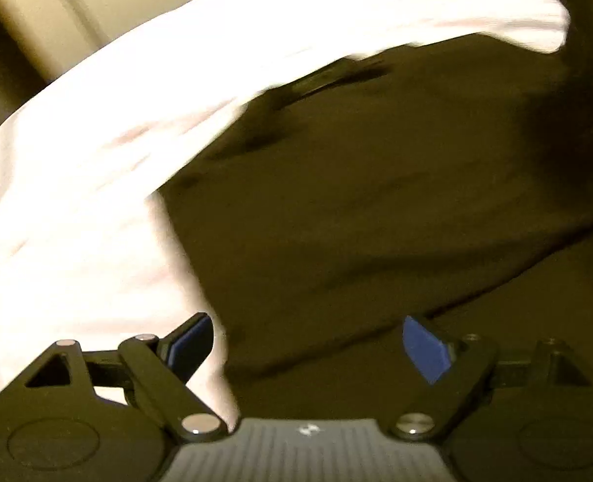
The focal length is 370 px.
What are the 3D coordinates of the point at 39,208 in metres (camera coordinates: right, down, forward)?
(-0.408, -0.052, 0.471)

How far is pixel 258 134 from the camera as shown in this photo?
0.385 meters

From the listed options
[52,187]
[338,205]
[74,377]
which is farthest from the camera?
[52,187]

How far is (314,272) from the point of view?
291mm

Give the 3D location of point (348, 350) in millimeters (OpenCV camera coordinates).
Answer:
(37, 80, 256)

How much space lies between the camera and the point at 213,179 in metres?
0.378

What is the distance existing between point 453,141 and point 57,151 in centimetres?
61.4

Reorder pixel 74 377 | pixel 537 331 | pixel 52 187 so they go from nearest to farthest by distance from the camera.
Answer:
pixel 74 377 < pixel 537 331 < pixel 52 187

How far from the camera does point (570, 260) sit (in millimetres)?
229

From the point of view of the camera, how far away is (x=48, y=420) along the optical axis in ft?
0.178

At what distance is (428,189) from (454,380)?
242 millimetres

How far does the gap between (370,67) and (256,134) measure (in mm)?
156

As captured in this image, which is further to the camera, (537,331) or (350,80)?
(350,80)

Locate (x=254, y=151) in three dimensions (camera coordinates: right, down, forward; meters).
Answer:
(-0.045, -0.095, 0.380)

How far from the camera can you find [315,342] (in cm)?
26.5

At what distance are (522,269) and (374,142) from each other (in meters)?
0.179

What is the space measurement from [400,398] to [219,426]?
0.649 feet

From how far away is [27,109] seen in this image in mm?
700

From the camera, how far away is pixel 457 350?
0.097 meters

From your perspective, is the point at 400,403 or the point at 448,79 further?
the point at 448,79

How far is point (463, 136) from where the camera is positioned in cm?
30.9

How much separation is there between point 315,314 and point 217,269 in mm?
101

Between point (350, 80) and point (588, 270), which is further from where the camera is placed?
point (350, 80)
